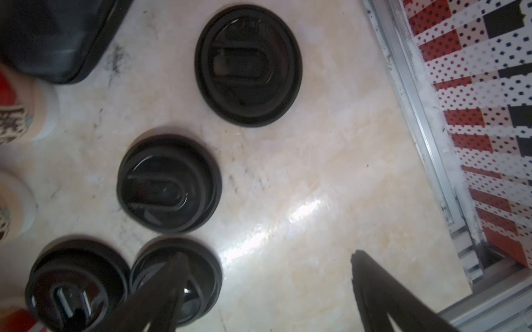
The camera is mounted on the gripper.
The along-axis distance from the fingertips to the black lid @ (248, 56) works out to 10.2 centimeters.
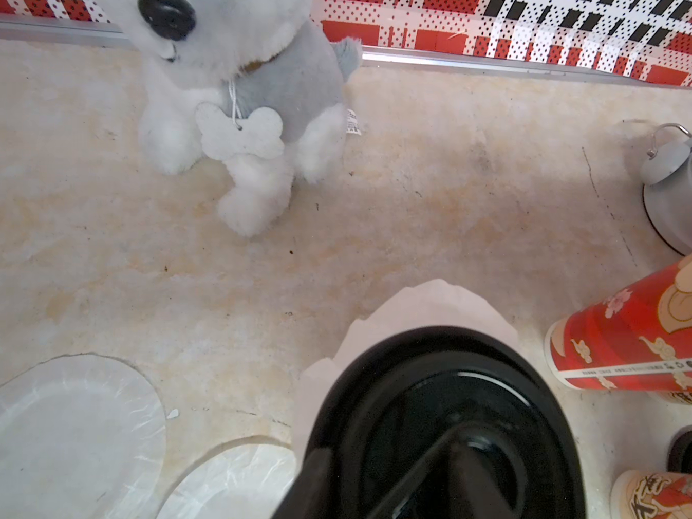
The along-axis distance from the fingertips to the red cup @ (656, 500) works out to 9.0 centimeters.
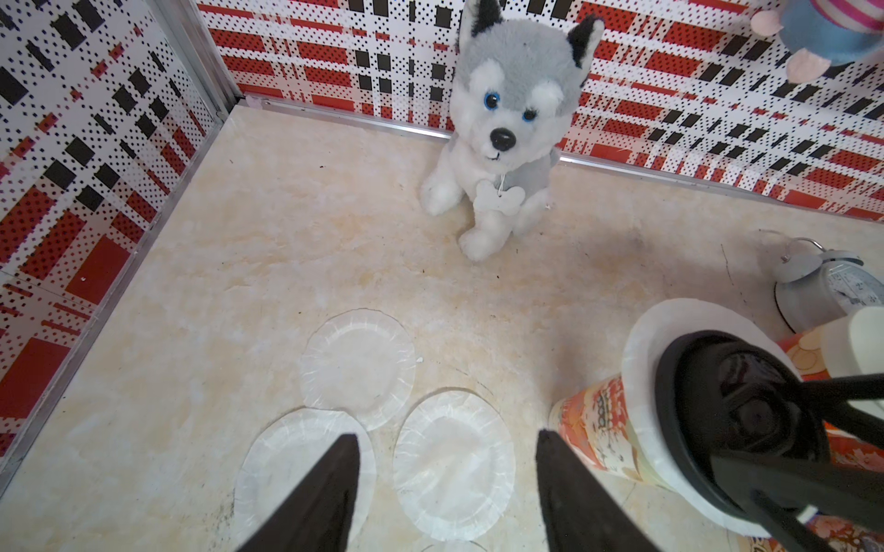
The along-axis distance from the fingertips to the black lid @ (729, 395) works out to 5.0 centimeters.
